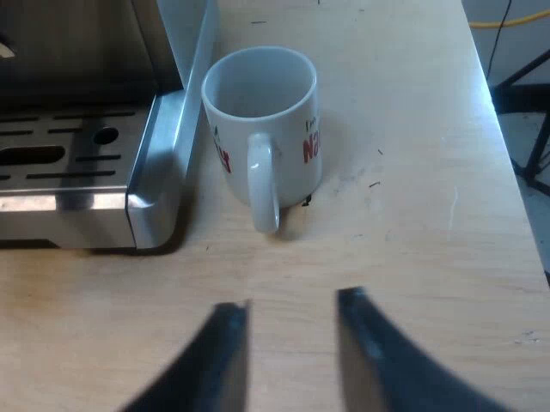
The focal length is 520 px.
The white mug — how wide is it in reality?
about 7.7 cm

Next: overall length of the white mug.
about 14.0 cm

